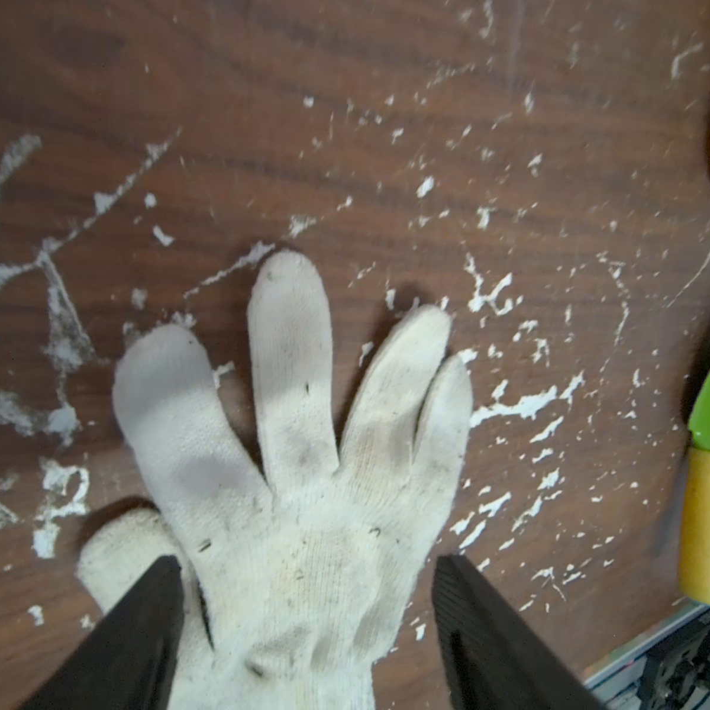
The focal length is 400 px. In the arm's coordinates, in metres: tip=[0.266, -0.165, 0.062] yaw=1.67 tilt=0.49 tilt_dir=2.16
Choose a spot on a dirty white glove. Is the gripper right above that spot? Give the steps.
Dirty white glove: pixel (303, 466)
Where the gripper would land: (251, 486)
Error right in the image ≈ 0.018 m
Error up in the image ≈ 0.003 m
Image right, in the arm's axes = (cos(yaw), sin(yaw)) = (cos(1.67), sin(1.67)) = (-0.099, 0.995)
Image up, in the arm's axes = (-sin(yaw), cos(yaw)) = (-0.995, -0.099)
Move = error right × image right + error up × image up = 0.018 × (-0.099, 0.995) + 0.003 × (-0.995, -0.099) = (-0.005, 0.018) m
New position = tip + move = (0.266, -0.165) + (-0.005, 0.018) = (0.261, -0.147) m
Length of the move = √((-0.005)² + 0.018²) = 0.019 m
Lined up (within 0.02 m)? 0.019 < 0.02, so yes
